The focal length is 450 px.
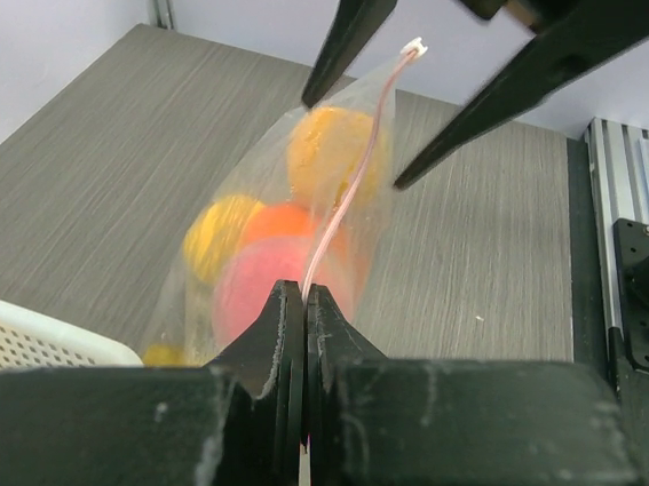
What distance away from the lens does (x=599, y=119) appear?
0.689 meters

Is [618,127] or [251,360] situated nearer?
[251,360]

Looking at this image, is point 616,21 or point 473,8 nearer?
point 616,21

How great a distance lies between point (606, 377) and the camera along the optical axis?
45.4 centimetres

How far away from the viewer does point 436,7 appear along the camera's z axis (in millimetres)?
621

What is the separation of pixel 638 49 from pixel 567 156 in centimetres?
16.3

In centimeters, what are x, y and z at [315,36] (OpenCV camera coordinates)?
(-1.5, -33.1, 71.3)

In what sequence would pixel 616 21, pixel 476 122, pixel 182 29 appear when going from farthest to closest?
pixel 182 29 → pixel 476 122 → pixel 616 21

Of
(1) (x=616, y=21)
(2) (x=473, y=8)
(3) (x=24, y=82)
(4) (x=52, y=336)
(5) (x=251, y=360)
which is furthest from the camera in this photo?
(3) (x=24, y=82)

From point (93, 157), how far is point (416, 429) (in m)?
0.603

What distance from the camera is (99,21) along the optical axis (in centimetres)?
64.1

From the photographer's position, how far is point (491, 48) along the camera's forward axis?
2.107 feet

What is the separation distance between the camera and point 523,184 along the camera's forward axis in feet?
1.937

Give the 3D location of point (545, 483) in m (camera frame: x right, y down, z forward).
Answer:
(0.015, 0.016, 0.030)

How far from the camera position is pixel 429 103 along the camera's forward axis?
0.673 metres

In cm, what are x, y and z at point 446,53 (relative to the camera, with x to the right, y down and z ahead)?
(18.2, -28.2, 66.6)

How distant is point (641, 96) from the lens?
0.652 metres

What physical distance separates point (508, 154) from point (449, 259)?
0.213 m

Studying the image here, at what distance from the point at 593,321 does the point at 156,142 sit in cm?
56.0

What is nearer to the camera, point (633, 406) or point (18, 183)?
point (633, 406)

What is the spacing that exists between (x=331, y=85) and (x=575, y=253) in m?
0.478

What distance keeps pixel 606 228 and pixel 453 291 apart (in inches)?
9.23

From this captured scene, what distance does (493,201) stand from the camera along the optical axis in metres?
0.567
